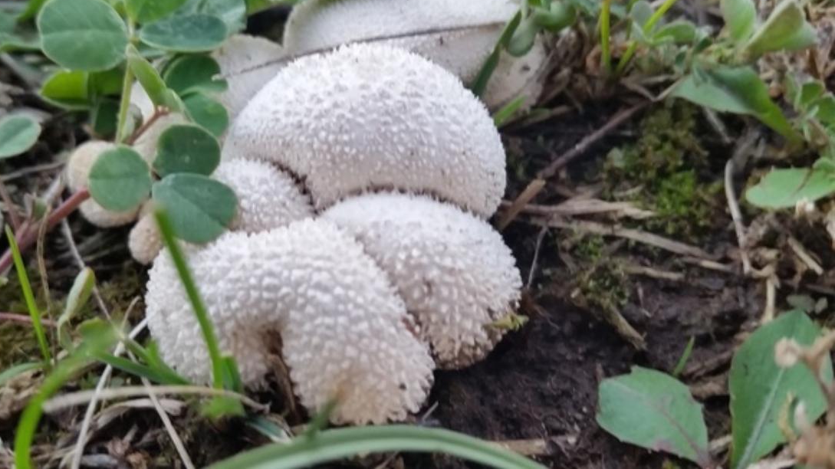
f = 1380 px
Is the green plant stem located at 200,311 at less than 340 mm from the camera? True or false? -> true
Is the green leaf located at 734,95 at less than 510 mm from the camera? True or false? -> true
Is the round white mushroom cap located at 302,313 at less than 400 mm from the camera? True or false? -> true
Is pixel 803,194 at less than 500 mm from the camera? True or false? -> true
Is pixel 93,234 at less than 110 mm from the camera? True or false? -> false
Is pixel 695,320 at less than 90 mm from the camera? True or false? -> false
